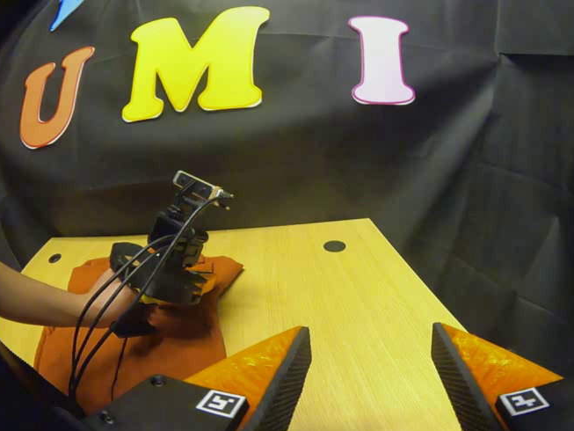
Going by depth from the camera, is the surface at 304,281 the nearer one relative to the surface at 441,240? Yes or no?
Yes
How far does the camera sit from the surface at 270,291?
20.2 inches
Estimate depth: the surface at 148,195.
27.2 inches
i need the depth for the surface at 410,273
20.6 inches
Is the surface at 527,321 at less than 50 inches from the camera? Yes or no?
Yes
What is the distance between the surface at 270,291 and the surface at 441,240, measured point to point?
25.8 inches
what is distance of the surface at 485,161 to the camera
27.6 inches
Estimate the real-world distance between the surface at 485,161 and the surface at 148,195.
39.2 inches
